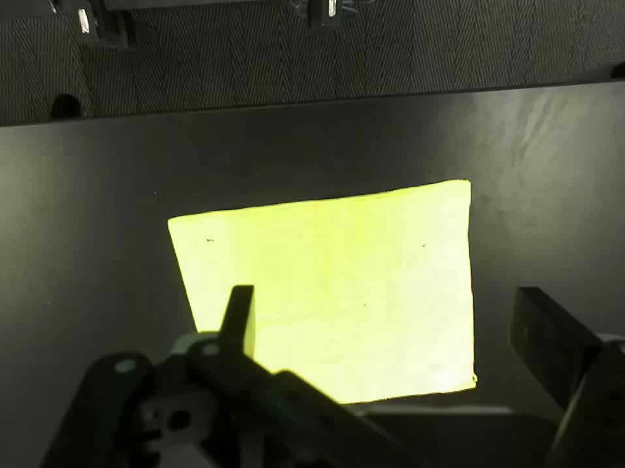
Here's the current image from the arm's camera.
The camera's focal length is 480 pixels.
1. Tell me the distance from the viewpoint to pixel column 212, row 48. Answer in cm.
108.5
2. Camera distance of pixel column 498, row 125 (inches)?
21.4
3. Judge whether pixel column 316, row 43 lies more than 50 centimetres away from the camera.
Yes.
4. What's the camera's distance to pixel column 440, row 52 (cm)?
112.7
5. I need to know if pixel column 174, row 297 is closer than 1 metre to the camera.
Yes.
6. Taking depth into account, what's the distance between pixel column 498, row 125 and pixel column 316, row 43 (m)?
0.669
